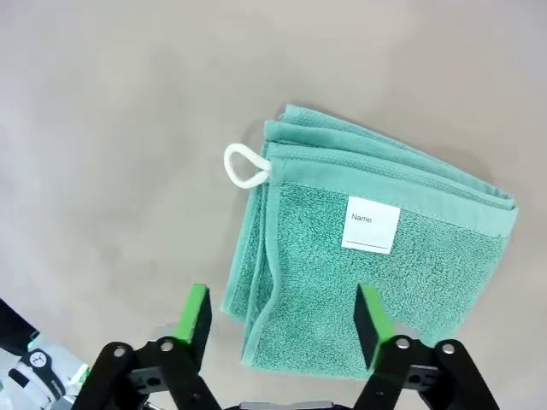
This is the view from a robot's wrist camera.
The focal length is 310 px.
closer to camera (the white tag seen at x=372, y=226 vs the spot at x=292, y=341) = the white tag seen at x=372, y=226
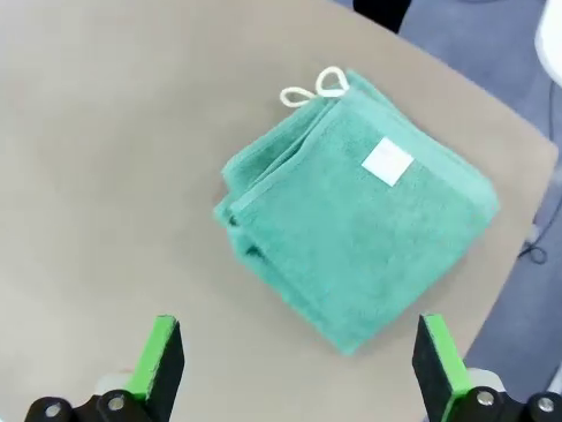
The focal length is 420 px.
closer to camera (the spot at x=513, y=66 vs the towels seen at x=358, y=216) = the towels seen at x=358, y=216
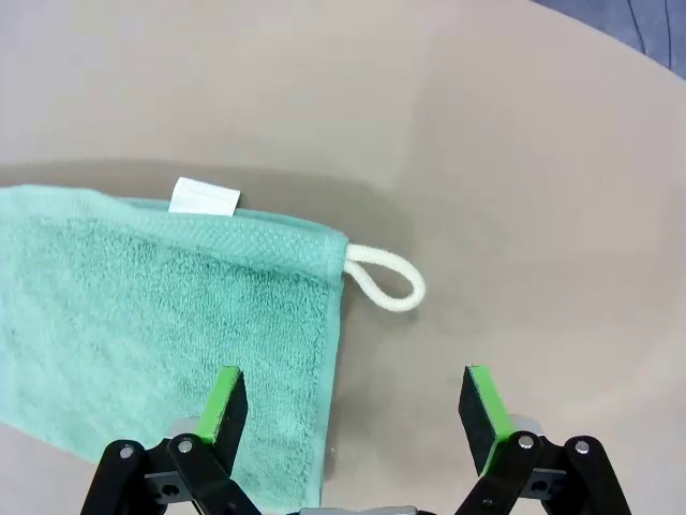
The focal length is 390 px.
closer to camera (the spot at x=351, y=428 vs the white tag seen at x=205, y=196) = the white tag seen at x=205, y=196
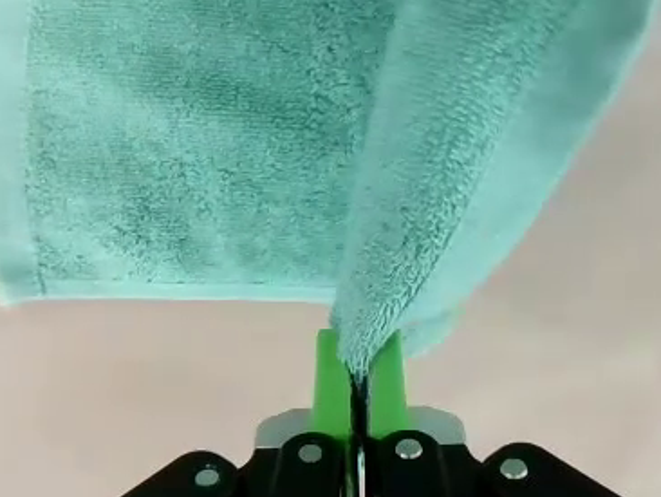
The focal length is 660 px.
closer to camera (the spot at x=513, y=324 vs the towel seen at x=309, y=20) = the towel seen at x=309, y=20
